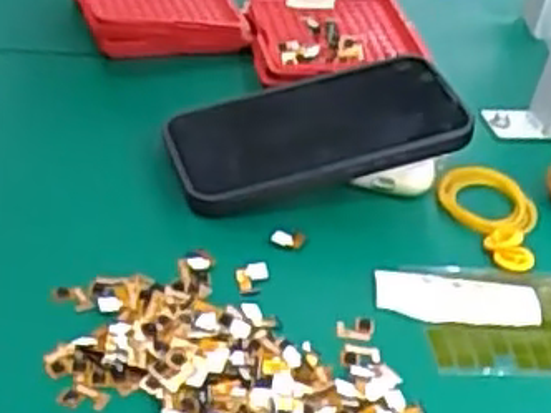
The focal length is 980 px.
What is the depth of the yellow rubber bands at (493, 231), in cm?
54.6
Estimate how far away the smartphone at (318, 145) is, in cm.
53.8
